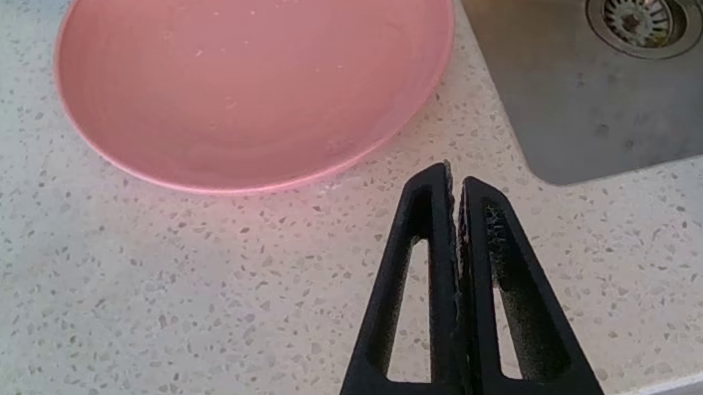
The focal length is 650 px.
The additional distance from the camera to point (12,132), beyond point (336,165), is 5.8 centimetres.
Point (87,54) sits 35.5 centimetres from the camera.
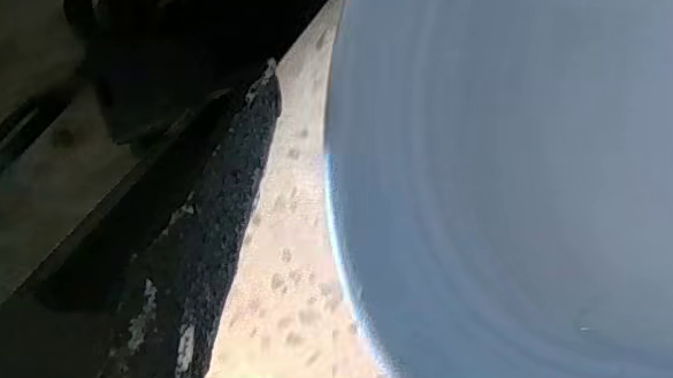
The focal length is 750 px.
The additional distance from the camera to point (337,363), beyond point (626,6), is 4.2 centimetres.
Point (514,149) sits 14.5 centimetres from the camera.
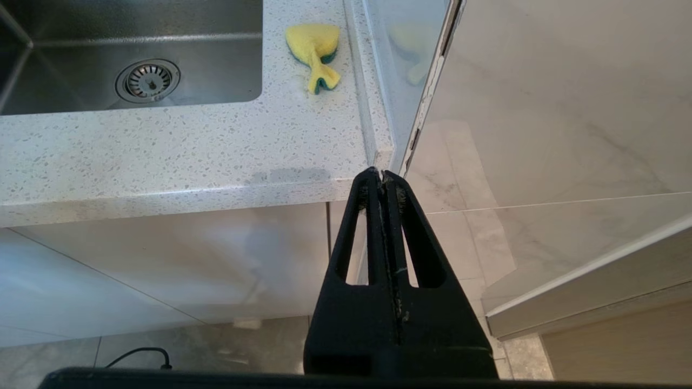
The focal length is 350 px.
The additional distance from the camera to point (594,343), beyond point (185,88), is 21.7 centimetres.
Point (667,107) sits 22.9 centimetres from the camera.
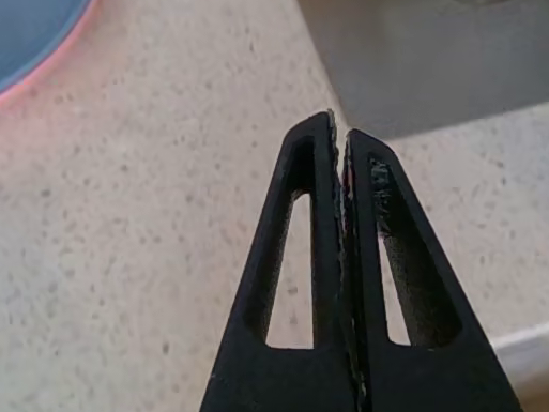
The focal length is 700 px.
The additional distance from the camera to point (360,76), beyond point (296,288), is 30.1 centimetres.
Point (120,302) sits 28.7 centimetres from the camera.
